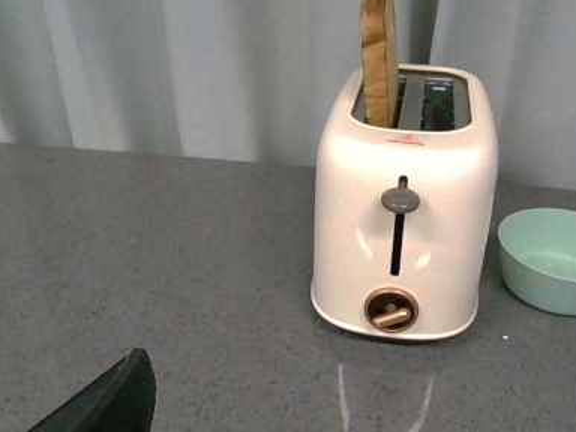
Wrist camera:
1. Looking at the picture, what's the actual width of the cream two-slot toaster located at 405,191 in centimetres?
Approximately 11.9 cm
